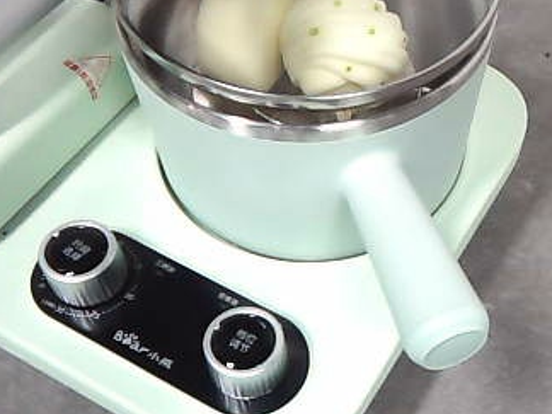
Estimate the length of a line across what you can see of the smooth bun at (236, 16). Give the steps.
Physical size ≈ 4.0 cm
Opposite edges: (197, 4), (282, 31)
Size in the image = √((282 - 197)² + (31 - 4)²) = 89 px
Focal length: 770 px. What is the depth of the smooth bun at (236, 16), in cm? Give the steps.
Distance from the camera = focal length · physical size / size in the image = 770 · 4.0 / 89 = 34.6 cm
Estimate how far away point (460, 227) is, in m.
0.364
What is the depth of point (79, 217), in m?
0.362
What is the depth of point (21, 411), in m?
0.372
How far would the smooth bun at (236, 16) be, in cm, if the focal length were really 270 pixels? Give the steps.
Distance from the camera = focal length · physical size / size in the image = 270 · 4.0 / 89 = 12.1 cm
